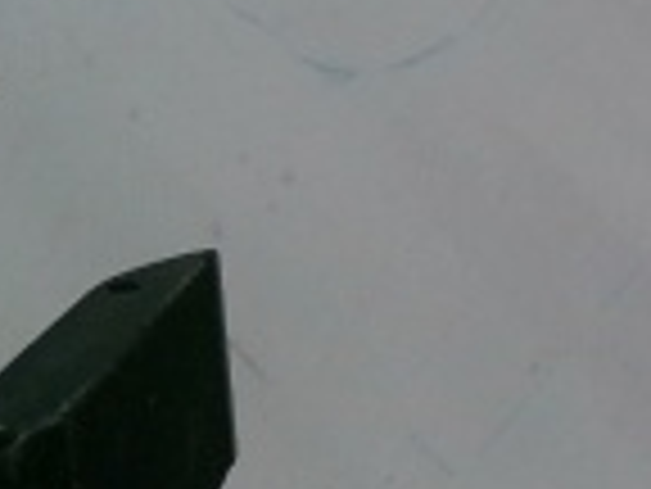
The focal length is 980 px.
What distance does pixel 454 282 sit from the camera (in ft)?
0.77

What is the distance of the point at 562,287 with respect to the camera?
22.9cm

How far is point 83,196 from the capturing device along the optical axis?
0.831 ft

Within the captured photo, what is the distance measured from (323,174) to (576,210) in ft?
0.20

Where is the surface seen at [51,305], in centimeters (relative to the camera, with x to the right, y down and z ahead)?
(-6.4, 1.5, 25.2)

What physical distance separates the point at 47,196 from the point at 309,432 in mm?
87

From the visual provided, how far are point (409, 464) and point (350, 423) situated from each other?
0.02 metres

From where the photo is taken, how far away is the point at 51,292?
0.25 meters

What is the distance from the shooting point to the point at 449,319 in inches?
9.17

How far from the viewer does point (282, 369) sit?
0.786 ft

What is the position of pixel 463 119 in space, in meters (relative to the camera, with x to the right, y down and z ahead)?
(0.034, -0.030, 0.237)

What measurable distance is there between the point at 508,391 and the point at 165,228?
0.09 metres

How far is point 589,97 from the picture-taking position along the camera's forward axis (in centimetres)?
23.2

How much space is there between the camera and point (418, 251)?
9.30 inches

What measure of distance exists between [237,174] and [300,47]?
0.114 ft

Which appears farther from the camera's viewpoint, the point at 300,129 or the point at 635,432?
the point at 300,129

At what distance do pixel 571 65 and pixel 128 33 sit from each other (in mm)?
110

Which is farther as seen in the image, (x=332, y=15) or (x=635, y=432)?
(x=332, y=15)

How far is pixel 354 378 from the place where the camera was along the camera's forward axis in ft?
0.77

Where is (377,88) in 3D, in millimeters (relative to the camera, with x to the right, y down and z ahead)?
(14, -38, 242)
